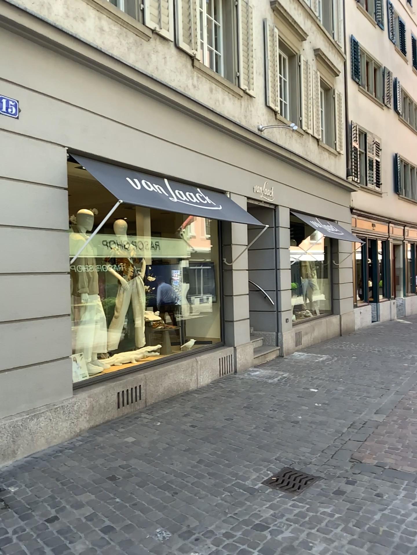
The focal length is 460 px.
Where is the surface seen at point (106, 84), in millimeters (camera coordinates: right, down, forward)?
(-1070, -1992, 4812)

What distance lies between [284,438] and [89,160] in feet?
10.9

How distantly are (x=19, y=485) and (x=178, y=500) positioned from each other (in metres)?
1.22

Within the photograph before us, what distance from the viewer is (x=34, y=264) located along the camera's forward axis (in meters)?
4.13

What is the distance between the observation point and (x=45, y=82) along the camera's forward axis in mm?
4246

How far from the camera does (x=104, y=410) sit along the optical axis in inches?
191

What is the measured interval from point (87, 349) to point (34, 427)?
97 cm

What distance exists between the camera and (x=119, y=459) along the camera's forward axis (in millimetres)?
3898

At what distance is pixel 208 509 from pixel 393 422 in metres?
2.50

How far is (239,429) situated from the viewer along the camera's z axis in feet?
15.3

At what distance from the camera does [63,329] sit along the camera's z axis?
4352mm

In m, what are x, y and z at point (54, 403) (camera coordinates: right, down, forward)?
(-1.43, 1.18, 4.28)

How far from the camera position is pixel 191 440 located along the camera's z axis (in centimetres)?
435

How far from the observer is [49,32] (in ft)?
13.5

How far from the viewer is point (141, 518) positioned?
304cm

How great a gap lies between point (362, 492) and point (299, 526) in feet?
2.30

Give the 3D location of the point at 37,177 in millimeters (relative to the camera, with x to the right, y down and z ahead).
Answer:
(-1548, -882, 4156)

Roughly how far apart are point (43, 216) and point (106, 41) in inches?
75.7
